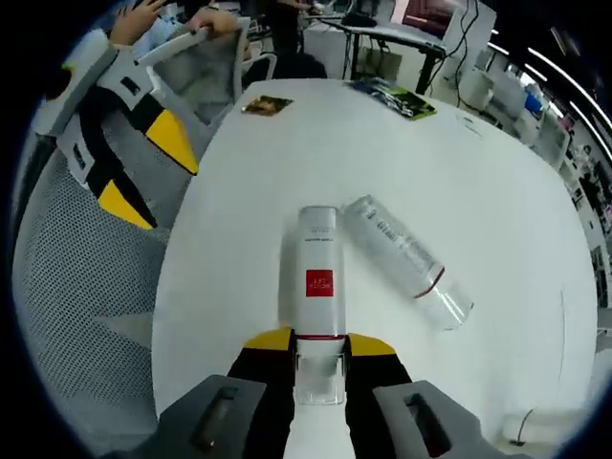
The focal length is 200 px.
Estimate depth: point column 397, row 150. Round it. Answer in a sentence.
Point column 397, row 150 sits 21 centimetres from the camera.

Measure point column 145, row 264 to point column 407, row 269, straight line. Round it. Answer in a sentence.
The distance separating point column 145, row 264 and point column 407, row 269 is roughly 24 centimetres.

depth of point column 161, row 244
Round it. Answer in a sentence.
The camera is separated from point column 161, row 244 by 16 centimetres.

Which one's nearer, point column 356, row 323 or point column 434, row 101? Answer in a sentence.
Between point column 356, row 323 and point column 434, row 101, the one closer to the camera is point column 356, row 323.

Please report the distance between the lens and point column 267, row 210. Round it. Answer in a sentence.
In camera coordinates, point column 267, row 210 has a depth of 17 centimetres.

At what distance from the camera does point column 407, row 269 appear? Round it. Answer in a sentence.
The estimated depth of point column 407, row 269 from the camera is 12 centimetres.

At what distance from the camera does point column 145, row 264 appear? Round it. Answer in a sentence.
The distance from the camera to point column 145, row 264 is 15 centimetres.

